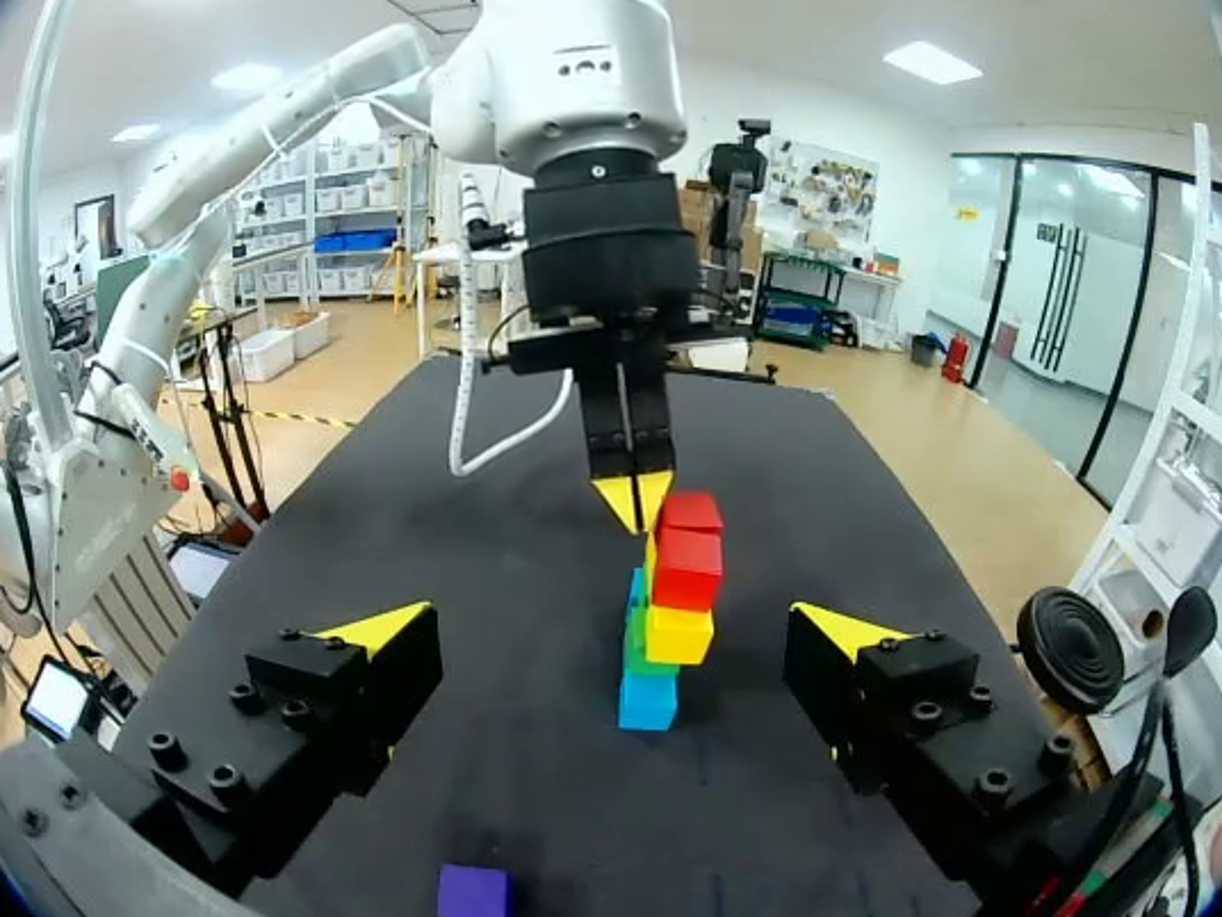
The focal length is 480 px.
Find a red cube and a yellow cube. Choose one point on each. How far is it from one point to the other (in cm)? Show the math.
Red cube: pixel (689, 555), depth ~ 22.7 cm
Yellow cube: pixel (678, 635), depth ~ 22.5 cm
Offset in the image plane ~ 4.2 cm
Depth offset = 22.7 - 22.5 = 0.2 cm
Total distance = sqrt(offset in the image plane**2 + depth offset**2) = sqrt(4.2**2 + 0.2**2) = 4.2 cm
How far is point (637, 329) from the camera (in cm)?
22.4
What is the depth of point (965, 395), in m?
3.419
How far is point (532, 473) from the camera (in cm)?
48.4
